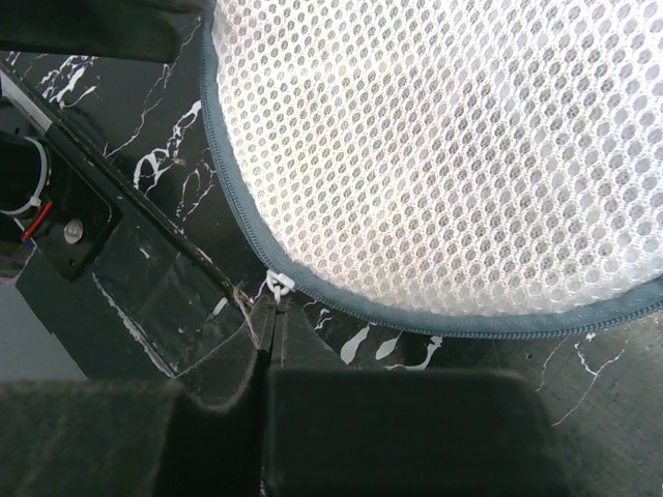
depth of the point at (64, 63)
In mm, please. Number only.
374
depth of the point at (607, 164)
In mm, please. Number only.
116
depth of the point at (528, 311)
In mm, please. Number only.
120
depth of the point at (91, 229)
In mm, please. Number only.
330
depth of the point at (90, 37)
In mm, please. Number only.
169
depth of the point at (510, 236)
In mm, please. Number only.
123
